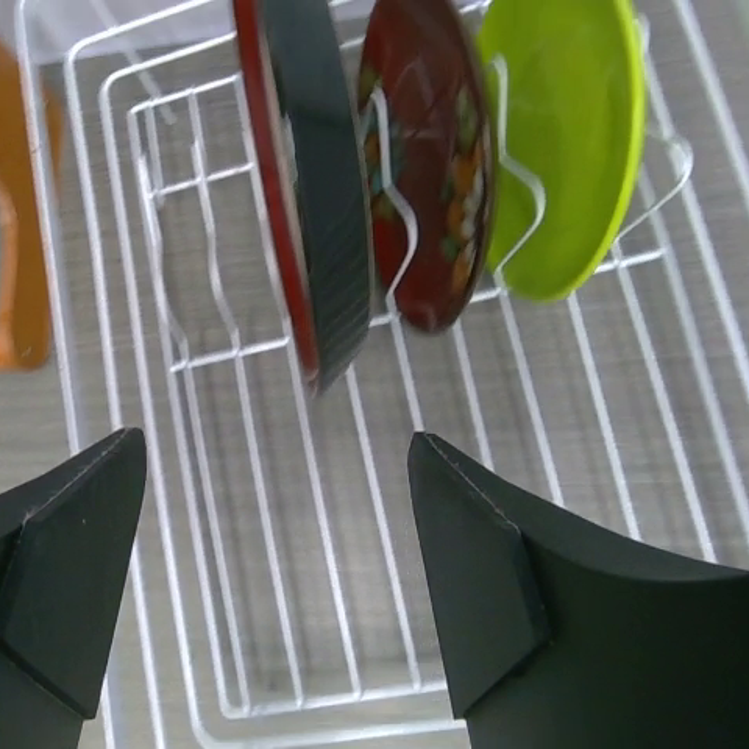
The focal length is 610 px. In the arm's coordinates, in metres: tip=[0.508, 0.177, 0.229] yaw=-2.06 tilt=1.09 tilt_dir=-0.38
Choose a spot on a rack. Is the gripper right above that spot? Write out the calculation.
Rack: at (280, 545)
Going straight down, the gripper lands at: (353, 476)
Error right in the image ~ -0.043 m
Error up in the image ~ -0.039 m
Image right, in the arm's axes = (cos(yaw), sin(yaw)) = (cos(-2.06), sin(-2.06)) = (-0.470, -0.883)
Image up, in the arm's axes = (-sin(yaw), cos(yaw)) = (0.883, -0.470)
Move = error right * image right + error up * image up = -0.043 * (-0.470, -0.883) + (-0.039) * (0.883, -0.470) = (-0.014, 0.056) m
Goal = tip + move = (0.508, 0.177) + (-0.014, 0.056) = (0.494, 0.233) m
Length of the move = sqrt((-0.014)**2 + 0.056**2) = 0.058 m
Lined up (within 0.02 m)? 0.058 >= 0.02, so no
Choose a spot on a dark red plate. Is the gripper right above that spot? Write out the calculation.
Dark red plate: at (457, 186)
Going straight down, the gripper lands at: (353, 476)
Error right in the image ~ 0.055 m
Error up in the image ~ 0.115 m
Image right, in the arm's axes = (cos(yaw), sin(yaw)) = (cos(-2.06), sin(-2.06)) = (-0.470, -0.883)
Image up, in the arm's axes = (-sin(yaw), cos(yaw)) = (0.883, -0.470)
Move = error right * image right + error up * image up = 0.055 * (-0.470, -0.883) + 0.115 * (0.883, -0.470) = (0.076, -0.103) m
Goal = tip + move = (0.508, 0.177) + (0.076, -0.103) = (0.584, 0.074) m
Length of the move = sqrt(0.076**2 + (-0.103)**2) = 0.128 m
Lined up (within 0.02 m)? 0.128 >= 0.02, so no
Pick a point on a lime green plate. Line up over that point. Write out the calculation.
Lime green plate: at (571, 53)
Going straight down, the gripper lands at: (353, 476)
Error right in the image ~ 0.106 m
Error up in the image ~ 0.175 m
Image right, in the arm's axes = (cos(yaw), sin(yaw)) = (cos(-2.06), sin(-2.06)) = (-0.470, -0.883)
Image up, in the arm's axes = (-sin(yaw), cos(yaw)) = (0.883, -0.470)
Move = error right * image right + error up * image up = 0.106 * (-0.470, -0.883) + 0.175 * (0.883, -0.470) = (0.105, -0.176) m
Goal = tip + move = (0.508, 0.177) + (0.105, -0.176) = (0.613, 0.001) m
Length of the move = sqrt(0.105**2 + (-0.176)**2) = 0.205 m
Lined up before moving (within 0.02 m)? 0.205 >= 0.02, so no
